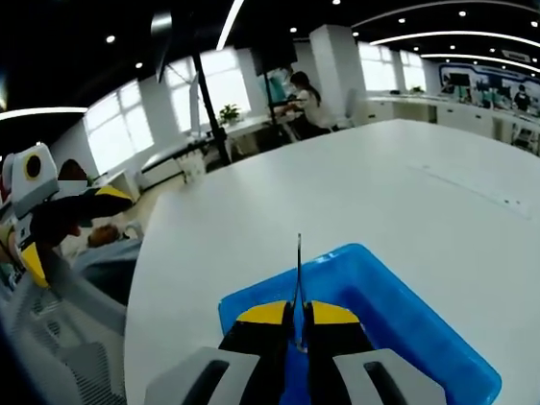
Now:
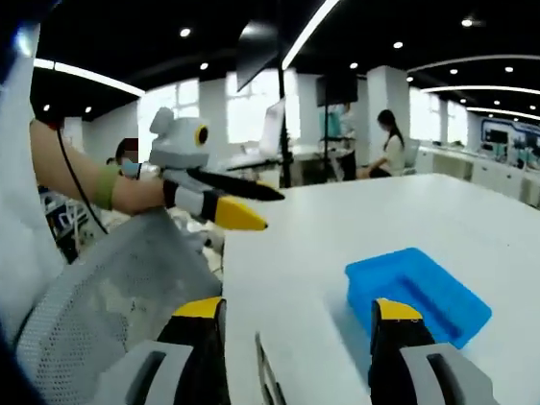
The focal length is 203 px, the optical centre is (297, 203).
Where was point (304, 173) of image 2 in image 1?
[258, 143]
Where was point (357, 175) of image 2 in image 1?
[313, 137]
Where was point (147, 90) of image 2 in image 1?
[89, 106]
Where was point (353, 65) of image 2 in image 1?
[292, 30]
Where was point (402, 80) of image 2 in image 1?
[347, 36]
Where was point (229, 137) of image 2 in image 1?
[179, 126]
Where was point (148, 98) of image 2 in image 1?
[92, 112]
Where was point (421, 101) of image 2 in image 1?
[371, 54]
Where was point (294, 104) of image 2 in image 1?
[237, 78]
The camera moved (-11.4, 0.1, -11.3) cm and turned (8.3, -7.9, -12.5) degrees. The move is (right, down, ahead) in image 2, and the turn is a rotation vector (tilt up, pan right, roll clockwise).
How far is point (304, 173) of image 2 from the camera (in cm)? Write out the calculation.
In image 1: (258, 143)
Lens distortion: small
Corrected for the turn = (258, 143) rotated by (-8.3, 7.9, 12.5) degrees = (297, 171)
Parallax in x = 297 - 304 = -7 px, too small to triangulate
Depth ≈ 291.4 cm
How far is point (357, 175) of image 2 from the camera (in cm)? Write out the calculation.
In image 1: (313, 137)
Lens distortion: small
Corrected for the turn = (313, 137) rotated by (-8.3, 7.9, 12.5) degrees = (351, 175)
Parallax in x = 351 - 357 = -6 px, too small to triangulate
Depth ≈ 229.6 cm
